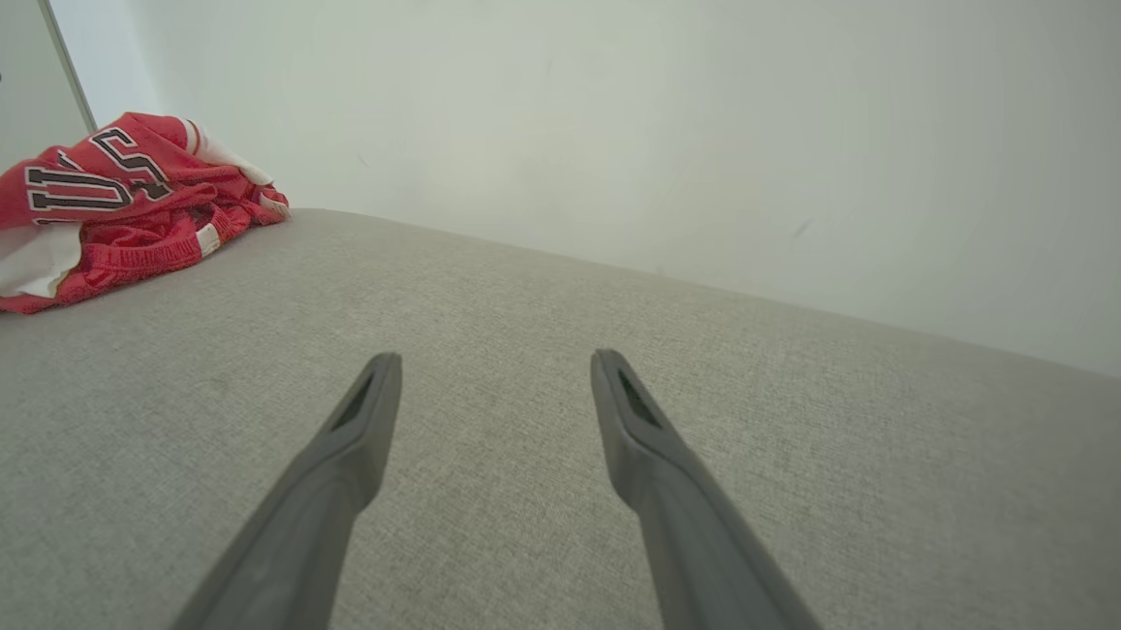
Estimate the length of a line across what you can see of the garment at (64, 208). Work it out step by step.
Real size ≈ 9.5 cm
Edges: (40, 155), (102, 291)
Size in the image = √((102 - 40)² + (291 - 155)²) = 149 px
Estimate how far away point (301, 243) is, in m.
0.405
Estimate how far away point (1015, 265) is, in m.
0.366
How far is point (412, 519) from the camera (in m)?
0.161
